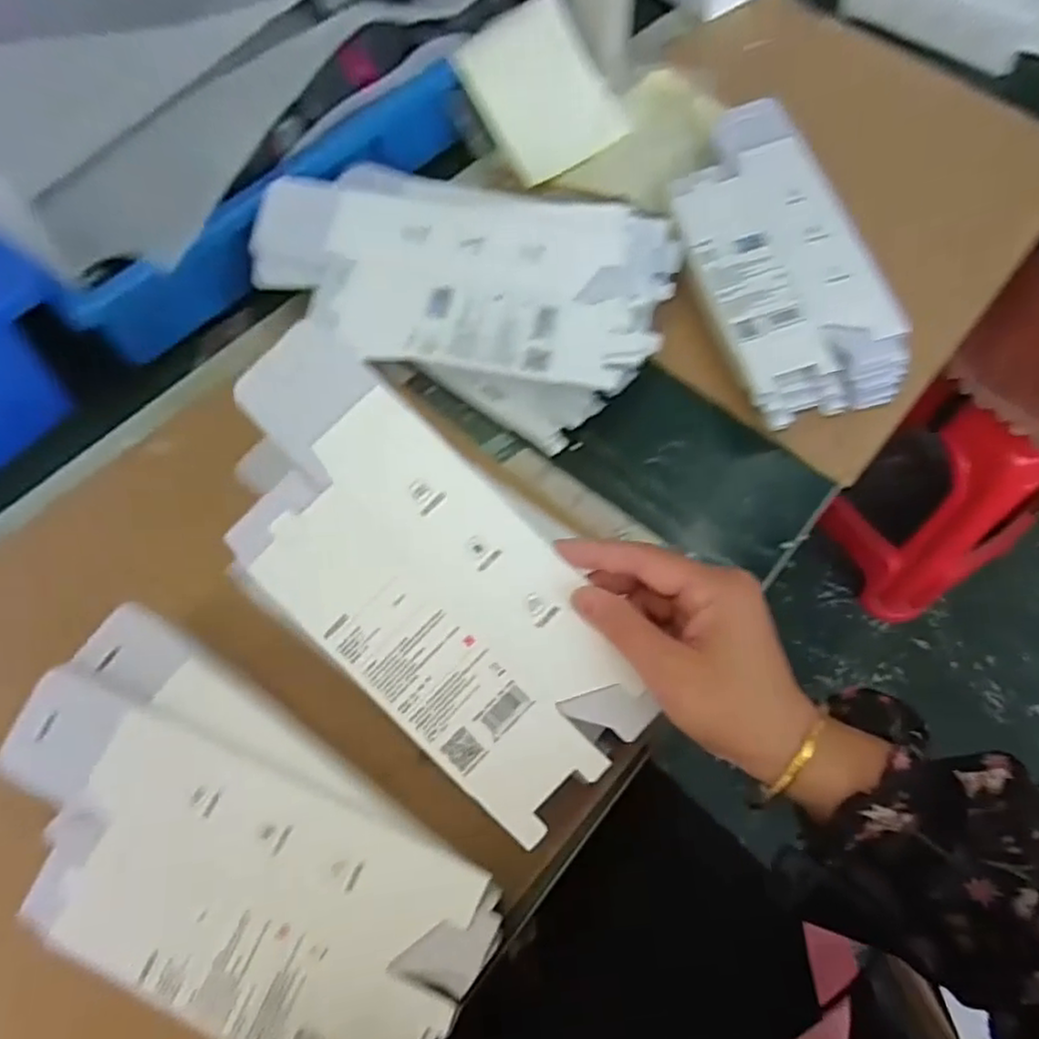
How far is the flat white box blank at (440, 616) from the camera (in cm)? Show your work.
Edges: (243, 375), (631, 740)
True size ≈ 28.0 cm
Size in the image = sqrt((631 - 243)^2 + (740 - 375)^2) = 533 px
Focal length ≈ 680 px
Depth = focal length * true size / size in the image = 680 * 28.0 / 533 = 35.7 cm
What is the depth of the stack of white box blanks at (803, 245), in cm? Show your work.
Edges: (722, 115), (877, 408)
True size ≈ 26.9 cm
Size in the image = sqrt((877 - 722)^2 + (408 - 115)^2) = 331 px
Depth = focal length * true size / size in the image = 680 * 26.9 / 331 = 55.3 cm
